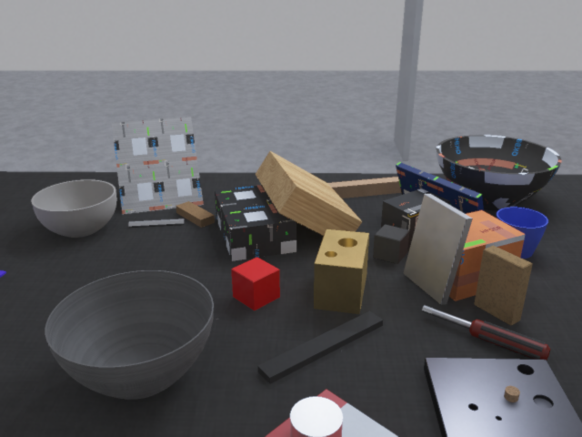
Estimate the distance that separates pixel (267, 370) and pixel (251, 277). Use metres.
0.11 m

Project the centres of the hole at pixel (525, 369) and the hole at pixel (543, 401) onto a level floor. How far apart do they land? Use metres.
0.04 m

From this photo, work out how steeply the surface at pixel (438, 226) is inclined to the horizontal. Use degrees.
79 deg

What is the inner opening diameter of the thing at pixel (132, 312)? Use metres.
0.13 m

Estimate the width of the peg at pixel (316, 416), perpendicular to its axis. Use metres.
0.04 m

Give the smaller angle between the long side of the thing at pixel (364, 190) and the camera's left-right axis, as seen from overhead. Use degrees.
13 deg

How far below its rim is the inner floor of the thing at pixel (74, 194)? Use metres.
0.05 m

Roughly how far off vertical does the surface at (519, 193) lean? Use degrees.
32 deg

